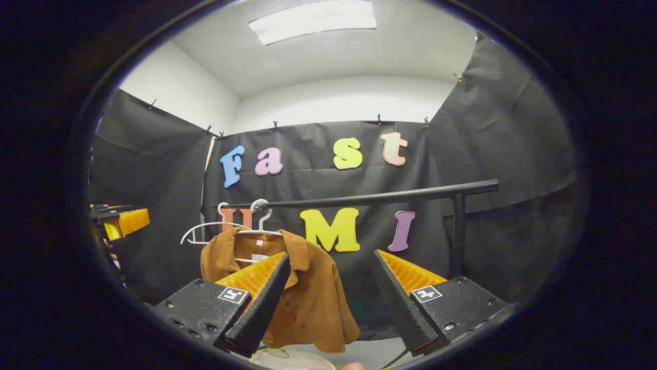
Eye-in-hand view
Could you figure out which of the shirt @ (308, 303) and the black upright post @ (458, 231) is farther away?
the shirt
Distance of the rail @ (380, 196) from camera < 42 centimetres? Write 1 for yes and 0 for no.
1
If you measured from the camera, how much farther would the point at (421, 97) be than the point at (245, 195)?
67.3 centimetres
Of the two, the point at (349, 296) and the point at (242, 234), which one is farther back?
the point at (349, 296)
How far away from the viewer does the point at (204, 186) sit?
102.9 centimetres
Is the point at (292, 206) farther from the camera than the point at (440, 220), or is it the other way around?
the point at (440, 220)
Between the shirt @ (308, 303) and the point at (204, 186), what's the distance?
121.3 centimetres
